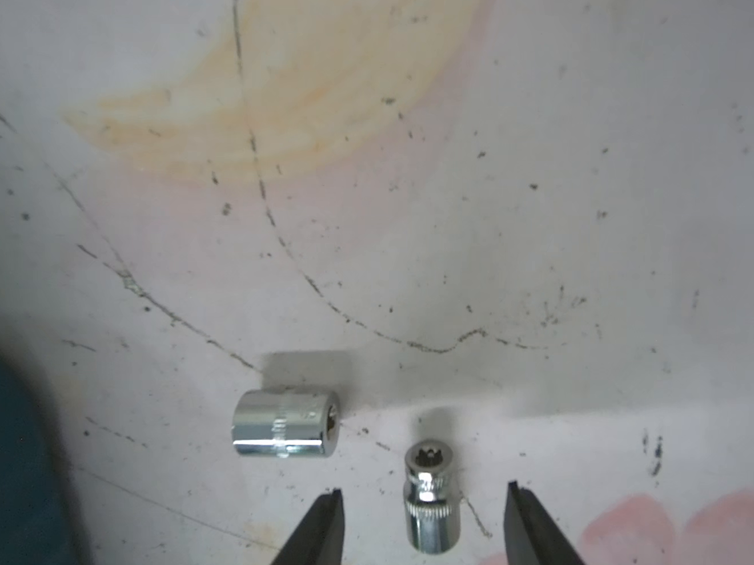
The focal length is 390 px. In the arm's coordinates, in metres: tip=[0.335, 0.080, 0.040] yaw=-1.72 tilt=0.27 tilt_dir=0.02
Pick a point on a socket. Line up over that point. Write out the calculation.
Socket: at (428, 506)
Going straight down, the gripper lands at: (424, 477)
Gap right in the image ≈ 0.002 m
Gap up in the image ≈ -0.008 m
Image right, in the arm's axes = (cos(yaw), sin(yaw)) = (cos(-1.72), sin(-1.72)) = (-0.149, -0.989)
Image up, in the arm's axes = (-sin(yaw), cos(yaw)) = (0.989, -0.149)
Move = gap right × image right + gap up × image up = 0.002 × (-0.149, -0.989) + (-0.008) × (0.989, -0.149) = (-0.008, -0.001) m
Target = tip + move = (0.335, 0.080) + (-0.008, -0.001) = (0.327, 0.079) m
Length of the move = √((-0.008)² + (-0.001)²) = 0.008 m
Lined up before moving (within 0.02 m)? 0.008 < 0.02, so yes
